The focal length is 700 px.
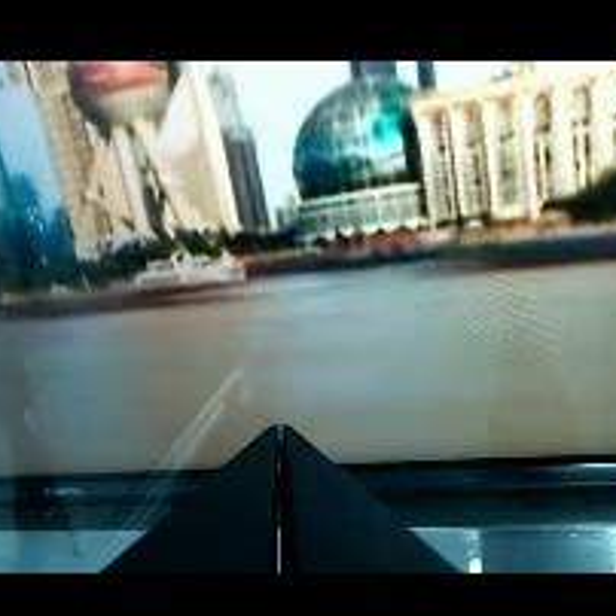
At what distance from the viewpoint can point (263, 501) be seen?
0.146 metres

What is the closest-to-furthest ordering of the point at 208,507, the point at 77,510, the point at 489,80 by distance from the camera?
the point at 208,507, the point at 489,80, the point at 77,510

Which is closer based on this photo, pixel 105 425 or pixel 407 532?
pixel 407 532

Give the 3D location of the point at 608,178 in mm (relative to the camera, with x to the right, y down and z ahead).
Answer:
(141, -60, 342)

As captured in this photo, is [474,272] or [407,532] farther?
[474,272]

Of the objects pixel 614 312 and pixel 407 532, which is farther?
pixel 614 312

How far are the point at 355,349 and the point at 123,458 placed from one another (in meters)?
0.177

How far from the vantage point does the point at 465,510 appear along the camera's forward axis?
0.401 meters

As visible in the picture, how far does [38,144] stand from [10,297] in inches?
3.89

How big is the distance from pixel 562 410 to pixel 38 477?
0.343m

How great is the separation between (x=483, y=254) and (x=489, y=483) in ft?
0.438

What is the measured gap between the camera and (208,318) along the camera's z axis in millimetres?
408

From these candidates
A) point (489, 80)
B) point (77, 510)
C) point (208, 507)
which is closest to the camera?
point (208, 507)

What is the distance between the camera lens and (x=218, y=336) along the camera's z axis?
1.349ft

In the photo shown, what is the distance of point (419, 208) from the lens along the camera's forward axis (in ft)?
1.193

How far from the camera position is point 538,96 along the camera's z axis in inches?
13.25

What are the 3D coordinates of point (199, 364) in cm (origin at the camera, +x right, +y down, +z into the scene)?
(-6.6, 3.4, 41.9)

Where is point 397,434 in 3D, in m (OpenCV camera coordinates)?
(0.052, 0.074, 0.407)

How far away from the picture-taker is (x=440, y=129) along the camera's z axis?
1.146 ft

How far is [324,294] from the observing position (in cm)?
38.9

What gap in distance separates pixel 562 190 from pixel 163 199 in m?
0.207

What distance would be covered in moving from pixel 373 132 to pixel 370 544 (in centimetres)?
26.1

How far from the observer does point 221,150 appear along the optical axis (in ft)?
1.229
